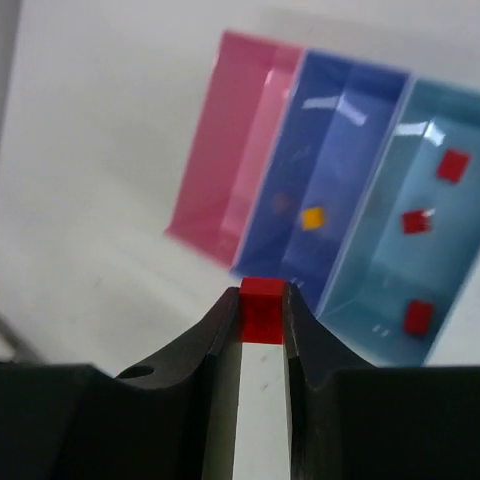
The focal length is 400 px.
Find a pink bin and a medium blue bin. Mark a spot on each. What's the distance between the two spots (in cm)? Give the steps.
Pink bin: at (252, 79), depth ≈ 33.5 cm
Medium blue bin: at (390, 269), depth ≈ 30.7 cm
Difference across the image ≈ 19.4 cm
Depth difference = 33.5 − 30.7 = 2.8 cm
Distance = √(difference across the image² + depth difference²) = √(19.4² + 2.8²) = 19.6 cm
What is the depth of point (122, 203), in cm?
46.2
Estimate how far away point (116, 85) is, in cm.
45.6
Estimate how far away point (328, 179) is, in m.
0.328
